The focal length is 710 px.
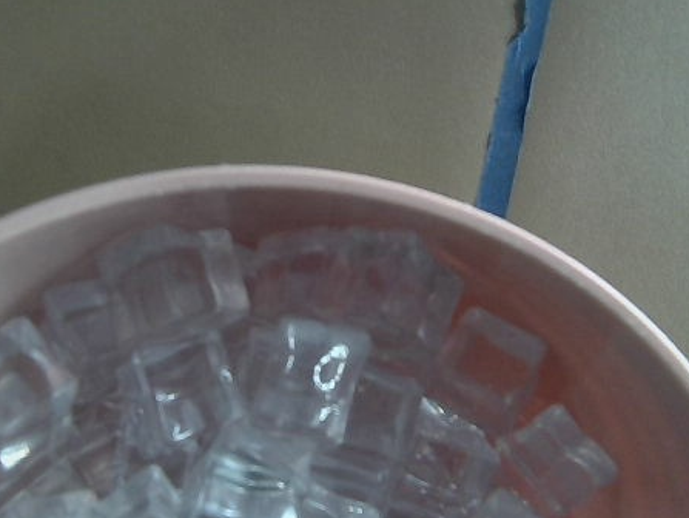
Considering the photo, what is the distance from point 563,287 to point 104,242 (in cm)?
9.4

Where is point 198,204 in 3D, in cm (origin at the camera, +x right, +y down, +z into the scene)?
(-2.7, -1.0, 13.4)

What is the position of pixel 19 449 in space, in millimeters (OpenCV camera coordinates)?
(-74, 43, 162)

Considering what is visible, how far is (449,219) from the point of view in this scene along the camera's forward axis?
11.9 centimetres

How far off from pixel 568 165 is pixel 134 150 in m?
0.13

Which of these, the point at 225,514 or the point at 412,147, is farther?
the point at 412,147

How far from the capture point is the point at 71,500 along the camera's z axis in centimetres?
17.0

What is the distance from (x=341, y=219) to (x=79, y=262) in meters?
0.06

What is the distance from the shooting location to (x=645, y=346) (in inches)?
4.92

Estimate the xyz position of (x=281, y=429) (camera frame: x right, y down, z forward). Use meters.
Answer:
(-0.014, 0.038, 0.156)

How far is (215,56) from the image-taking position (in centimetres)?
21.0

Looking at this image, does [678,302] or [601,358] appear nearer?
[601,358]

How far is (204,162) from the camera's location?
0.700 feet

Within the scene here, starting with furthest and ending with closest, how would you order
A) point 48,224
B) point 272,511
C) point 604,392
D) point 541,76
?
point 541,76
point 604,392
point 272,511
point 48,224

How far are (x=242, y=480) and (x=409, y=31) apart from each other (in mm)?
137

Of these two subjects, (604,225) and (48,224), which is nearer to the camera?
(48,224)

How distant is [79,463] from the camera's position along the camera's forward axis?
17.0 cm

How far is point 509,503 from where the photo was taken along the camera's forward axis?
6.75 inches

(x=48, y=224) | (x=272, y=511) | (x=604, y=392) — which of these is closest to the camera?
(x=48, y=224)

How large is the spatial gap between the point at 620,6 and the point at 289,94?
103mm

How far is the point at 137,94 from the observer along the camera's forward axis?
210mm

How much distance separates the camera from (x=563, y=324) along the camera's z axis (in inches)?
5.89

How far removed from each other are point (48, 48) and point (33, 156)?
0.102 ft
